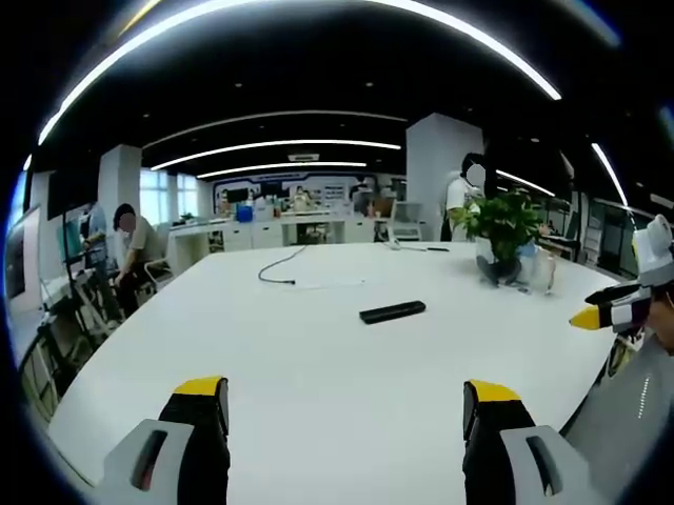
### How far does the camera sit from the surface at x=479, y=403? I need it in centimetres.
7.1

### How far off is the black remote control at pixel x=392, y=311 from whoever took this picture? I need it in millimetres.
454

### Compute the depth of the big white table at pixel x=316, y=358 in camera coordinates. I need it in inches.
13.0

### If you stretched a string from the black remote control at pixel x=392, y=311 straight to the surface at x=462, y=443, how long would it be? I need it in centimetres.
30.8

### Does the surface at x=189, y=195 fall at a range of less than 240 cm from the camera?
No.

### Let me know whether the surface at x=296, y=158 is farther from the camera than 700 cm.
No.

